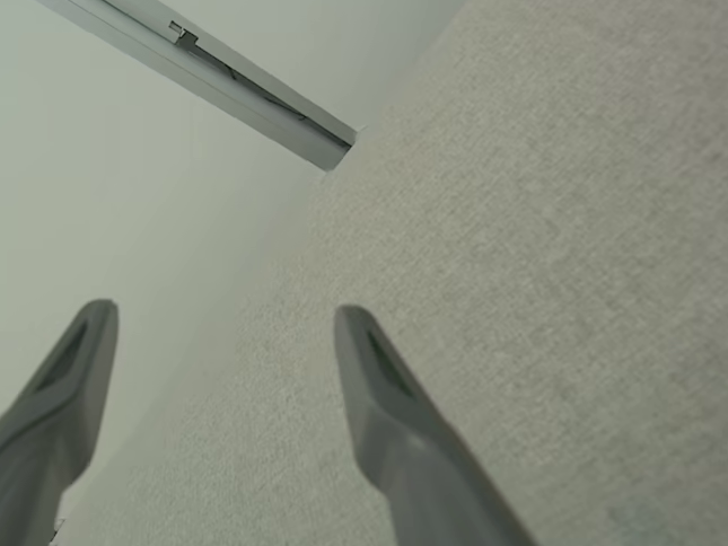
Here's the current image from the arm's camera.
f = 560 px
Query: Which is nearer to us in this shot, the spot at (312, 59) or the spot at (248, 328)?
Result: spot at (248, 328)
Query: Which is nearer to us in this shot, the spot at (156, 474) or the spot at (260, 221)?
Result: spot at (156, 474)
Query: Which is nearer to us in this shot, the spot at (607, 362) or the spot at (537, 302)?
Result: spot at (607, 362)
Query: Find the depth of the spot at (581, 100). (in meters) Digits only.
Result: 0.232
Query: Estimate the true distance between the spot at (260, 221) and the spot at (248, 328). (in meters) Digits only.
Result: 0.378
